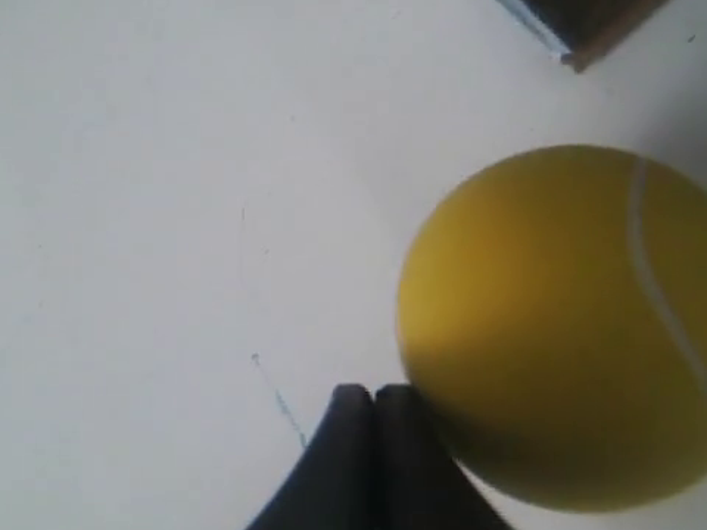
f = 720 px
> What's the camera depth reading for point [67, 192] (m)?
approx. 0.260 m
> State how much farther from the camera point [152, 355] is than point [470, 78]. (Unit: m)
approx. 0.045 m
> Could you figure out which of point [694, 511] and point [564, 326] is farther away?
point [694, 511]
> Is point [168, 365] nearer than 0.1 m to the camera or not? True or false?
false
